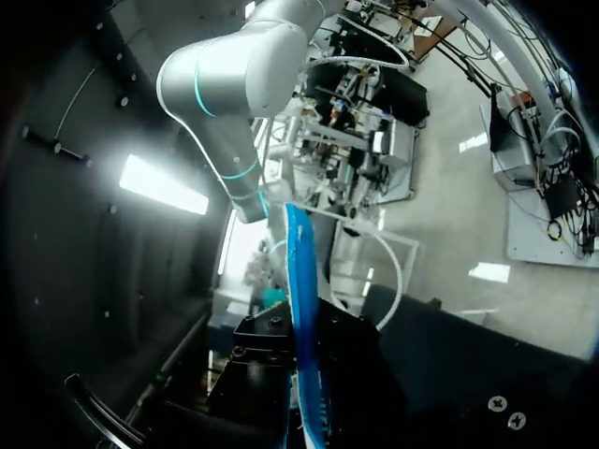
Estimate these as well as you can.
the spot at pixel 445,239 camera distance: 107.6 cm.
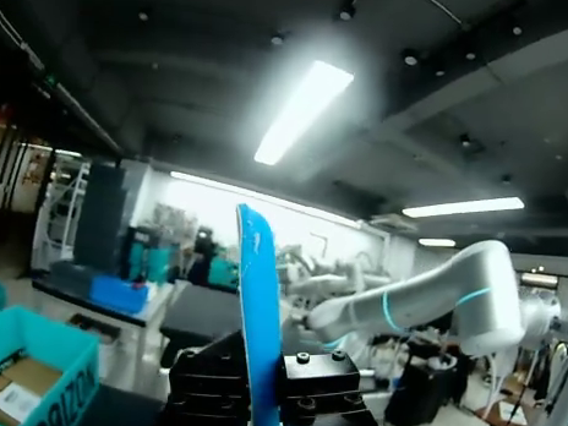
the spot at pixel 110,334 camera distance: 130.6 cm.
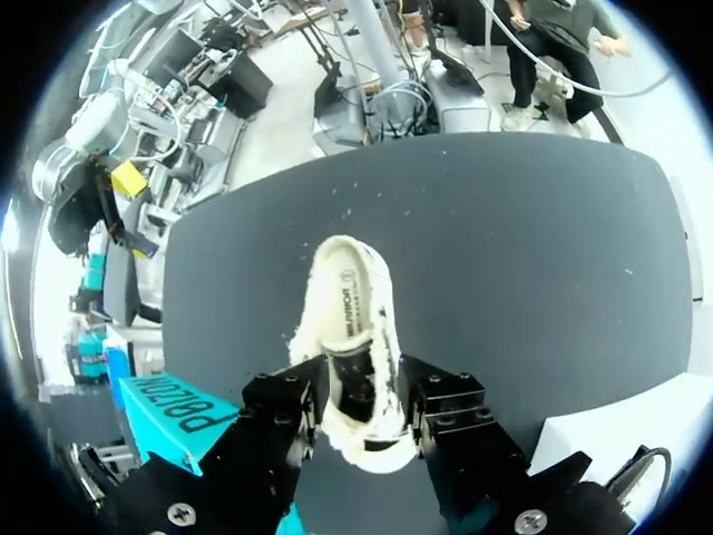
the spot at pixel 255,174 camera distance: 141.4 cm.
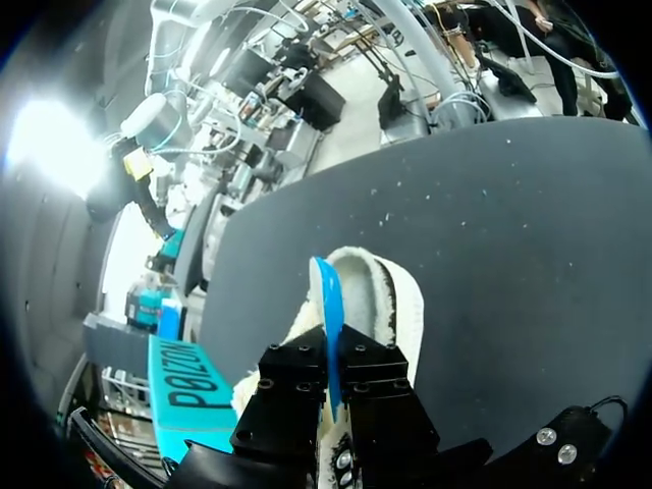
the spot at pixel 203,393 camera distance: 24.6 cm.
